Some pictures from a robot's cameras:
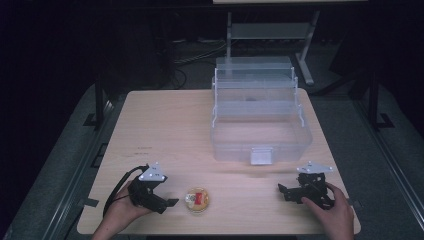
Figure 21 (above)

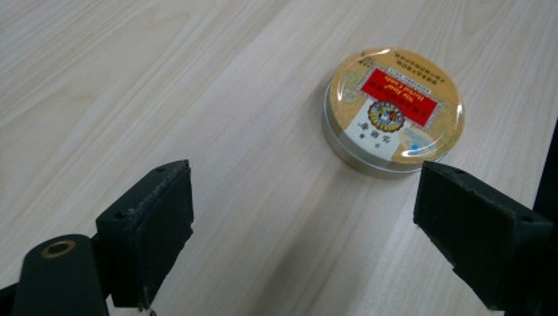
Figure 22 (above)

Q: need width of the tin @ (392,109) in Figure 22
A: 7.1 cm
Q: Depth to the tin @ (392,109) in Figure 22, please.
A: 14.3 cm
